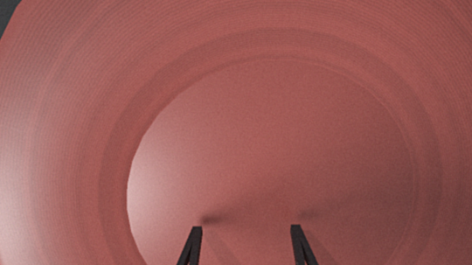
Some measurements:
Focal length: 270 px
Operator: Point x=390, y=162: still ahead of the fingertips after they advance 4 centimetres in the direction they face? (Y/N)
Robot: N
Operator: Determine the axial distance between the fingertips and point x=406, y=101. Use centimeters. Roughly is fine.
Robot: ~2 centimetres
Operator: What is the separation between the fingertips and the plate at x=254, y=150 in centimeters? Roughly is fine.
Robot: ~3 centimetres
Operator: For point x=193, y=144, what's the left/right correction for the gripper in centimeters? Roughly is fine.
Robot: 2 centimetres left
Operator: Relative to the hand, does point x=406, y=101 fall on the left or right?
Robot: Right
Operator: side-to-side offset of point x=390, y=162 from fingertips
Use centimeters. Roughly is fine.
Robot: 6 centimetres right
